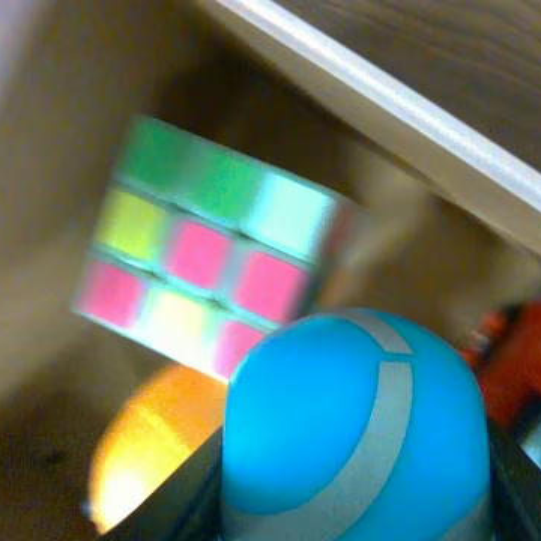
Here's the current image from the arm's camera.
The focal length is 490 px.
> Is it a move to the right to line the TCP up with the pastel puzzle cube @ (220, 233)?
no
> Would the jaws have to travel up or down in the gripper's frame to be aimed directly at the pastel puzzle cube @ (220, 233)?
up
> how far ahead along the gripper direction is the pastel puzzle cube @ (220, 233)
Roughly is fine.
~2 inches
